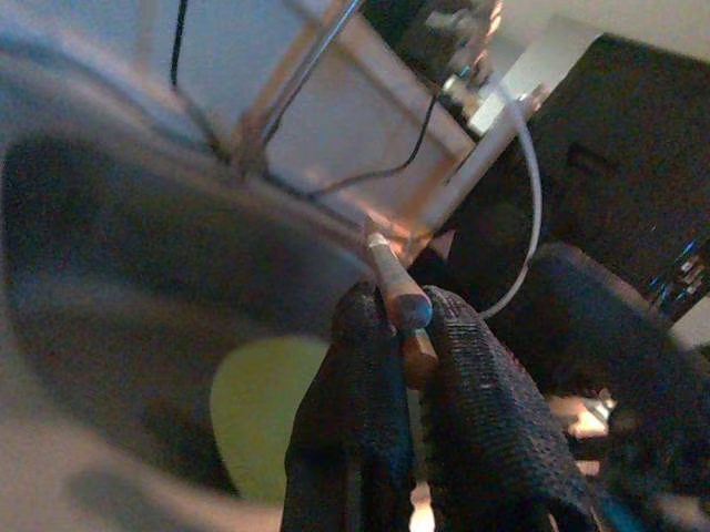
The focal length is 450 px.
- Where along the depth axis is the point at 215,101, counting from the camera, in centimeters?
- 50.5 centimeters.
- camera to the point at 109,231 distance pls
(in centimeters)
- I'd say 43.3 centimeters.
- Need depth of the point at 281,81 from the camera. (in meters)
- 0.508 meters, roughly.
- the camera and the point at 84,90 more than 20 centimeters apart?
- yes
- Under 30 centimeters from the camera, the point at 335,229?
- no
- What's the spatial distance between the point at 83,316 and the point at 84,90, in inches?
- Looks like 8.7 inches.
